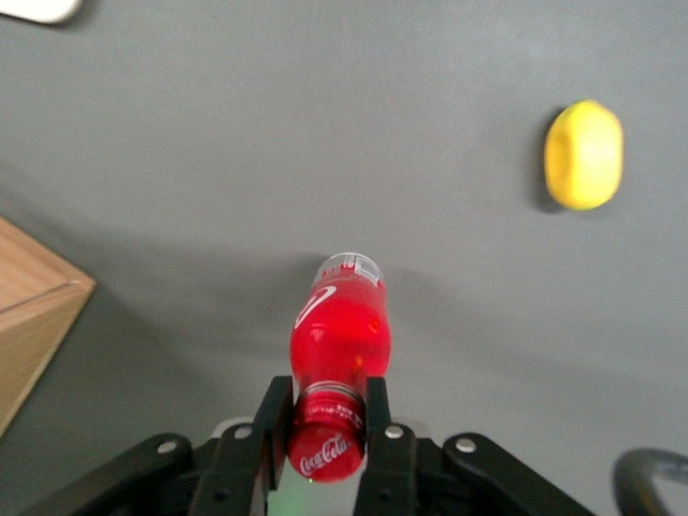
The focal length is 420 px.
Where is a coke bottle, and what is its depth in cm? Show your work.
Pixel: (340, 335)
Edge pixels: (292, 366), (385, 368)
Size in pixels = sqrt((385 - 292)^2 + (368 - 366)^2) = 93 px
Physical size: about 4.1 cm
Distance from the camera = focal length * physical size / size in pixels = 420 * 4.1 / 93 = 18.5 cm
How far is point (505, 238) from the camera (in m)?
0.379
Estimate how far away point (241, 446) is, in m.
0.103
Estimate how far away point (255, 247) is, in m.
0.388
